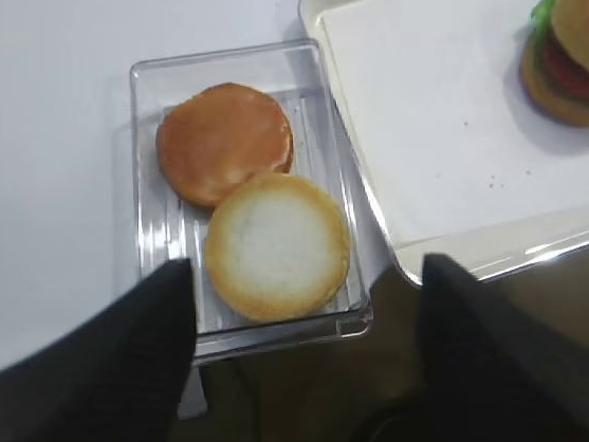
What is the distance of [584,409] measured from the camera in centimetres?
5.9

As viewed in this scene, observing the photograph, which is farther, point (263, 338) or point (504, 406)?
point (263, 338)

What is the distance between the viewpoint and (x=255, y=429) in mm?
1121

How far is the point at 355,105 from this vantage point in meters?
0.392

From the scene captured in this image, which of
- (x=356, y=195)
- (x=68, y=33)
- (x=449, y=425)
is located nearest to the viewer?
(x=449, y=425)

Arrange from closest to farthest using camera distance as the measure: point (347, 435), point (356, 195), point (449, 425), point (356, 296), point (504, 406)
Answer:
point (504, 406)
point (449, 425)
point (356, 296)
point (356, 195)
point (347, 435)

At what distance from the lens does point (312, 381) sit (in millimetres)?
1138

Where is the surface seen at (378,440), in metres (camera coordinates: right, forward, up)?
(0.168, 1.069, -0.438)

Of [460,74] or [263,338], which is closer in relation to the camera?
[263,338]

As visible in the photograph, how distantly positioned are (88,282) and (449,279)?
315mm

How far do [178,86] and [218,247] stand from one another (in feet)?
0.488

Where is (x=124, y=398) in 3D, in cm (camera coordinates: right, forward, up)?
(-2.6, 8.1, -2.7)

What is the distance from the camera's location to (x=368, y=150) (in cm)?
38.0

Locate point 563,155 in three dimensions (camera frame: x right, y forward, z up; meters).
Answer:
(0.193, 0.371, 0.047)

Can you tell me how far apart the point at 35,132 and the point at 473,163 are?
0.331m

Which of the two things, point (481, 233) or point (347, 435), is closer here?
point (481, 233)

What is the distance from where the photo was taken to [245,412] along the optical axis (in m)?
1.133

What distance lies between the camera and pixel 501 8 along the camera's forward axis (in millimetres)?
408

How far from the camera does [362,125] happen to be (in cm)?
38.7

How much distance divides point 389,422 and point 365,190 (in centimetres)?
85.0

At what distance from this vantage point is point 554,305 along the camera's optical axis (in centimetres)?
114.0

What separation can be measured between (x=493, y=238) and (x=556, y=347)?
293 millimetres
